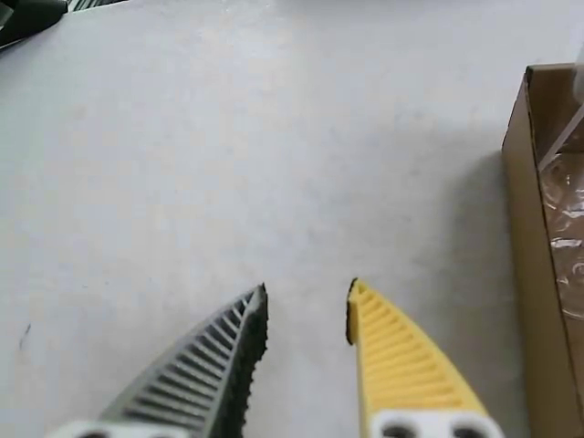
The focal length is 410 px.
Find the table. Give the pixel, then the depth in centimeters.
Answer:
(229, 137), 27.6 centimeters

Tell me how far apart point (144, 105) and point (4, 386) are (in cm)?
20.3

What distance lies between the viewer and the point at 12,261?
0.248 metres

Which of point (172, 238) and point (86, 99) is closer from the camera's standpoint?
point (172, 238)

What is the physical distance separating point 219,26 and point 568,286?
318mm

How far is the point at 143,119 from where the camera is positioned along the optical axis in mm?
302

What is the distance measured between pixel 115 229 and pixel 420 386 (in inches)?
8.26

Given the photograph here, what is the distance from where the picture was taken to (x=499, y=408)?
16.3cm

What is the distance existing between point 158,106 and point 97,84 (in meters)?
0.072

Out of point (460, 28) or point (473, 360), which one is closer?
point (473, 360)

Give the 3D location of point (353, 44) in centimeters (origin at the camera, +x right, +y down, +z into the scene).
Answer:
(4.5, -13.1, 30.9)

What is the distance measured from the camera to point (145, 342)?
0.668 ft

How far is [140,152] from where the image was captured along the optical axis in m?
0.283

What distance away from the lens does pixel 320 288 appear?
204 millimetres

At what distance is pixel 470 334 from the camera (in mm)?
180

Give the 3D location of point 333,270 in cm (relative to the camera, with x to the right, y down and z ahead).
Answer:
(2.1, 2.6, 20.8)

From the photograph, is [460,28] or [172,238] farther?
[460,28]

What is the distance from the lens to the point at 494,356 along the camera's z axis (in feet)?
0.569
